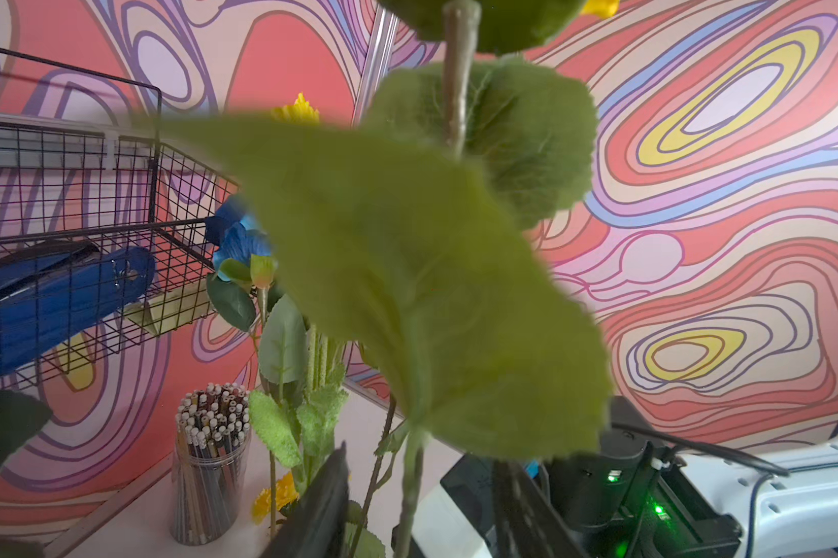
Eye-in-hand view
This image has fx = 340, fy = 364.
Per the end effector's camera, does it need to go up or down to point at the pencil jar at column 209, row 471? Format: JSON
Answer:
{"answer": "down"}
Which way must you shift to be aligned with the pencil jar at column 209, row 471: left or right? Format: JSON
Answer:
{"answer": "left"}
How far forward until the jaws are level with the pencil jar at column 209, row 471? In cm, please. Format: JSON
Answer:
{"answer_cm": 20.1}
